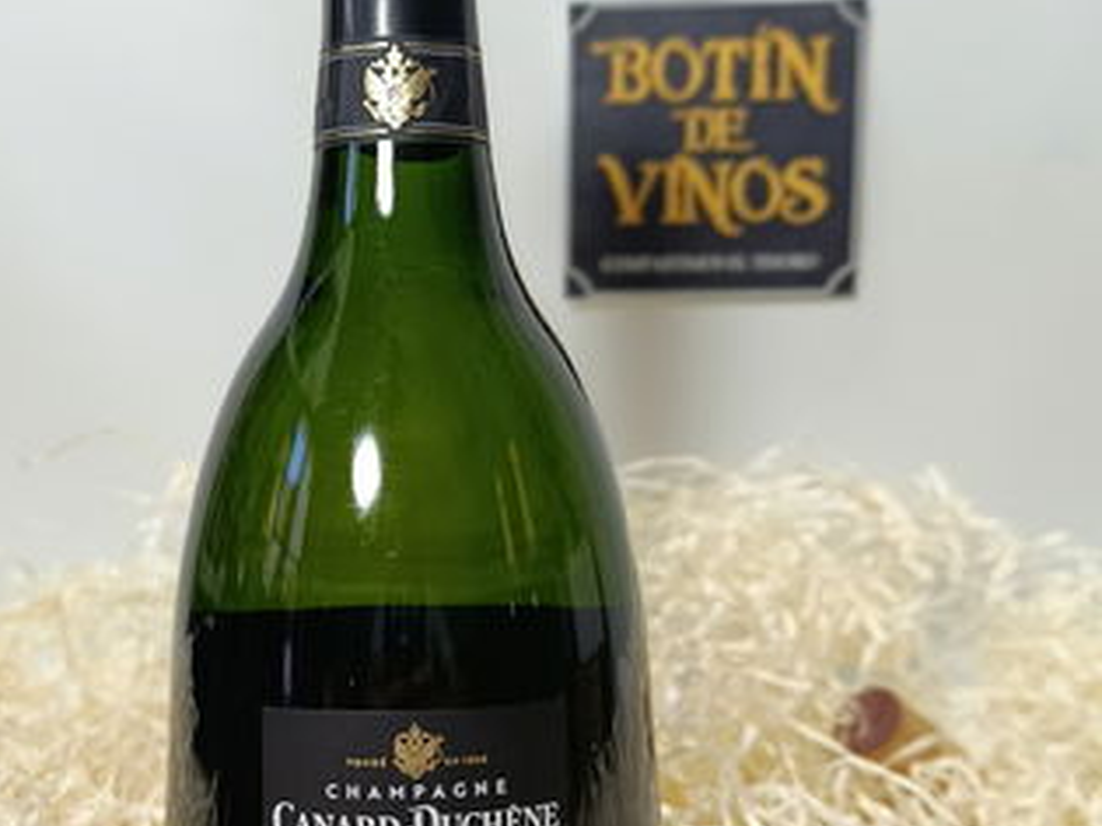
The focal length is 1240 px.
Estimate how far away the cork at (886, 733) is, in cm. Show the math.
Opposite edges: (852, 695), (930, 762)
True size ≈ 3.4 cm
Size in pixels = sqrt((930 - 852)^2 + (762 - 695)^2) = 103 px
Depth = focal length * true size / size in pixels = 1240 * 3.4 / 103 = 40.9 cm
